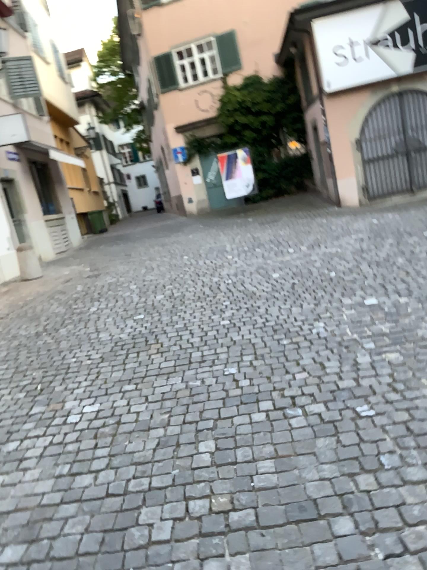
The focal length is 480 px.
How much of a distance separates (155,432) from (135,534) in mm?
784

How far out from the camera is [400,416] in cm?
241

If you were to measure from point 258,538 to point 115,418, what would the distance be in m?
1.39

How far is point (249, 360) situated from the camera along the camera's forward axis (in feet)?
11.5

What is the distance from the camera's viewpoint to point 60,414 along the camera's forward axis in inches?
124

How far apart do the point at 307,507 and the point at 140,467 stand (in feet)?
2.89

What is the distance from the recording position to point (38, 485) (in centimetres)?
241

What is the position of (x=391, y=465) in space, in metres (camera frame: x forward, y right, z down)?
(2.08, 0.78, 0.81)

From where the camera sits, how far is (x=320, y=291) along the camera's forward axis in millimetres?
4859

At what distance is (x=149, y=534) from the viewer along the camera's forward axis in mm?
1938

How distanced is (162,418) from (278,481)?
0.95 m

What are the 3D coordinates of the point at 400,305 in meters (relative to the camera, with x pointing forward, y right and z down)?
(4.09, 1.61, 0.22)

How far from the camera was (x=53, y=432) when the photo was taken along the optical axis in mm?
2934

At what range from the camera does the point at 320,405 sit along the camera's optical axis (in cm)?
268

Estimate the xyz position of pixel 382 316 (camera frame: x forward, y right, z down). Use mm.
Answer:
(3893, 1382, 304)

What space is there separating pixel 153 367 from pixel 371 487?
2051 mm

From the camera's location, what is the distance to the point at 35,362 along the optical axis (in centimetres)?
425

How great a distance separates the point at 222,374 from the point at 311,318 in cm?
116
